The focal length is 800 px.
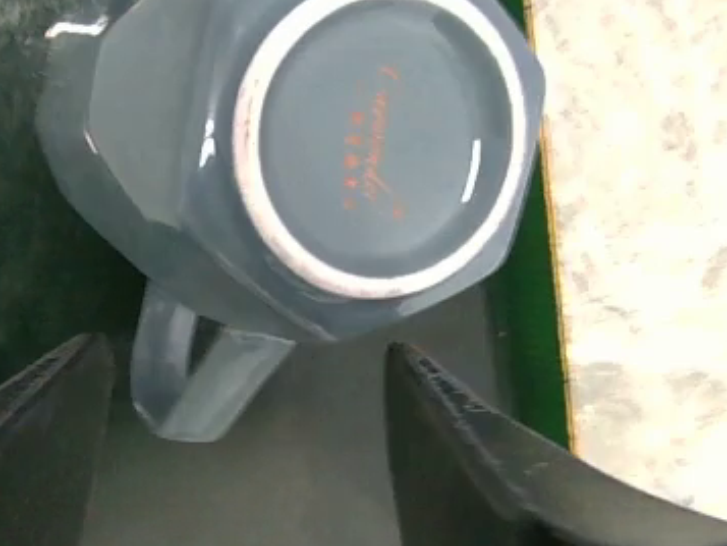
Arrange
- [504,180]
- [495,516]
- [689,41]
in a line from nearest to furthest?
[495,516], [504,180], [689,41]

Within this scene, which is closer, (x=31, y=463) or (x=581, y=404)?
(x=31, y=463)

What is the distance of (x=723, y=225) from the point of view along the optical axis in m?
0.319

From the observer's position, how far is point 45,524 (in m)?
0.109

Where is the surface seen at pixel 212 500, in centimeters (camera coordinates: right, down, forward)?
(-4.7, 7.1, 24.6)

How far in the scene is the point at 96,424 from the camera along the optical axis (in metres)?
0.138

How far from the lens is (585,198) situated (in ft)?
0.940

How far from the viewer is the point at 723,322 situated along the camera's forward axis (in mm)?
333

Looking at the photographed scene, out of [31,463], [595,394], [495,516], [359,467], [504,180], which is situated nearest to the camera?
[495,516]

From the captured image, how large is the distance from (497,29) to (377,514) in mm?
194

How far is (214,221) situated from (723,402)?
296mm

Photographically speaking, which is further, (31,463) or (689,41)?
(689,41)

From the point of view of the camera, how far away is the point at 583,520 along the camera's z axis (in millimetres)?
73

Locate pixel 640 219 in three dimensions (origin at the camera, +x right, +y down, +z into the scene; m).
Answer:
(0.099, -0.020, 0.300)

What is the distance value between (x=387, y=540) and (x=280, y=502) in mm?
47

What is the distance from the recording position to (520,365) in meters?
0.285

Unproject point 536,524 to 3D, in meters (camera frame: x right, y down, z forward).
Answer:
(0.015, 0.022, 0.070)

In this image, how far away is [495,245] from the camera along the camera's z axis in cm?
13.2

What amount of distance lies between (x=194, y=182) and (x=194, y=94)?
0.039ft

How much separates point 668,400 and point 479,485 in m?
0.269

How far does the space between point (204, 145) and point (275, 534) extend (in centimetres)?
18.5

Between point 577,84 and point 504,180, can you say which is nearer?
point 504,180

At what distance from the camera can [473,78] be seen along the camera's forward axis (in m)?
0.124
